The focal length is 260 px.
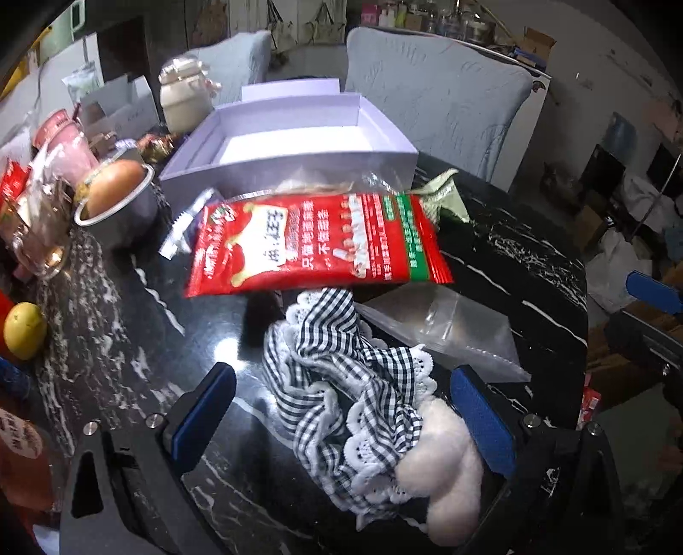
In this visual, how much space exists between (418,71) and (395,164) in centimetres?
47.1

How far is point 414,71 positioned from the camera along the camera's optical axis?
0.427 m

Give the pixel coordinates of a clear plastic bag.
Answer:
(444, 329)

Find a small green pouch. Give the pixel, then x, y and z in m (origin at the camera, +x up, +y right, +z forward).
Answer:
(444, 197), at (0.083, 0.094, 0.214)

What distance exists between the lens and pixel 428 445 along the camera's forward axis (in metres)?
0.076

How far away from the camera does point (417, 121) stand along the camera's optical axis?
47.8 cm

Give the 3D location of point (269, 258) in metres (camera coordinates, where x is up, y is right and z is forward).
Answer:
(0.014, -0.033, 0.120)

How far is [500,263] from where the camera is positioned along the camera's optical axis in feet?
0.662

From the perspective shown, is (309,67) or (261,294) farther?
(309,67)

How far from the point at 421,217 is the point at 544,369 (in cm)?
14.5

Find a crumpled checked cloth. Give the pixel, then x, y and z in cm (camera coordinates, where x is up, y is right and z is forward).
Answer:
(342,384), at (-3.6, 0.0, 9.4)

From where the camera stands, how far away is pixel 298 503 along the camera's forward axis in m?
0.100

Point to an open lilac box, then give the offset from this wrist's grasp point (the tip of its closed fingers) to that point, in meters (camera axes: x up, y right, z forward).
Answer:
(295,141), offset (0.233, -0.061, 0.179)

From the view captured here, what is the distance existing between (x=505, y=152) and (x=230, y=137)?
1.495 m

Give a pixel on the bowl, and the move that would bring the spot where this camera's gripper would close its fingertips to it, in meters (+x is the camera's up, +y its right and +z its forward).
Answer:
(124, 205), offset (0.106, -0.183, 0.027)

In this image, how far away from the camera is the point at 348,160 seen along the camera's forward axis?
188mm

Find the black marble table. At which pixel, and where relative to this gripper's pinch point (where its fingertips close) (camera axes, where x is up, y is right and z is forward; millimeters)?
[512, 265], offset (56, 157, 71)

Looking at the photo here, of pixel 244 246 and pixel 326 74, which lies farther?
pixel 326 74

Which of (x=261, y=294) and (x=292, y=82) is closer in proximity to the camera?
(x=261, y=294)

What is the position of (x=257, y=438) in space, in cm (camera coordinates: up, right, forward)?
(-8.1, -4.5, 12.0)

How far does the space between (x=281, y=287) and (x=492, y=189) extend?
301 millimetres

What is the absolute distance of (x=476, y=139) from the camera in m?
0.435

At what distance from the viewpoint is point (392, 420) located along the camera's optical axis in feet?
0.280
